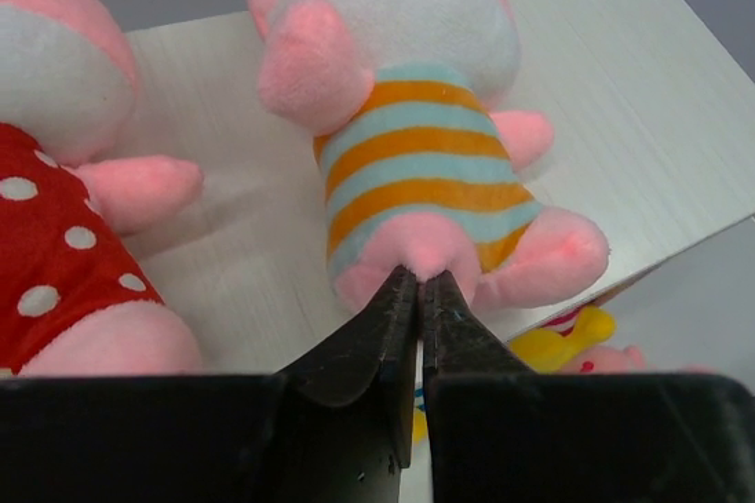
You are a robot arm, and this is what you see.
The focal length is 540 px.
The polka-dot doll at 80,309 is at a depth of 13.6 centimetres.
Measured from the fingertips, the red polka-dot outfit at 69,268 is 9.3 centimetres away.
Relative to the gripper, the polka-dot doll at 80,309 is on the left.
